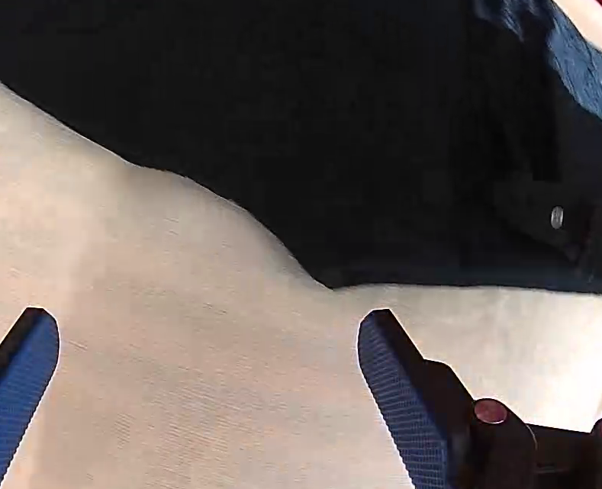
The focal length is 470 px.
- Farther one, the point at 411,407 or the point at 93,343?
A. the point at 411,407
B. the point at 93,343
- B
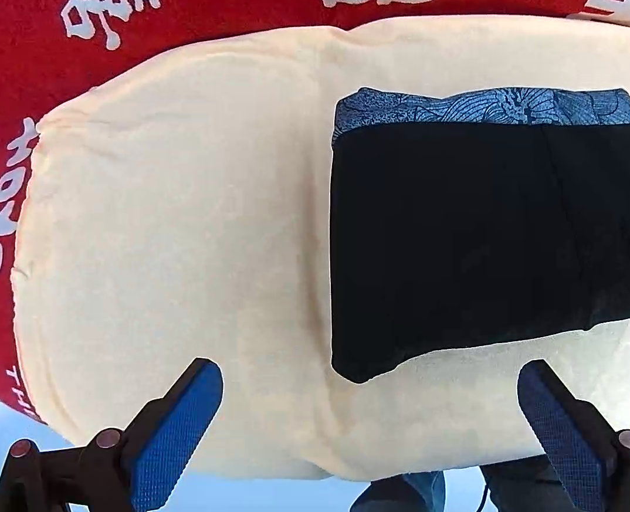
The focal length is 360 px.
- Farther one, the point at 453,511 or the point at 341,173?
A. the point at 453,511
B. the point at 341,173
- A
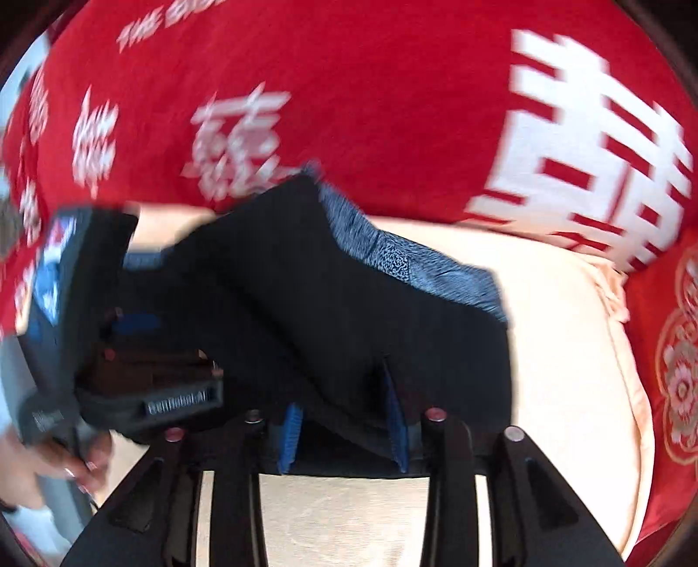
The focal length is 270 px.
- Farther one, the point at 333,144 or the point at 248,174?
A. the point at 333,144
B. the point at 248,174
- B
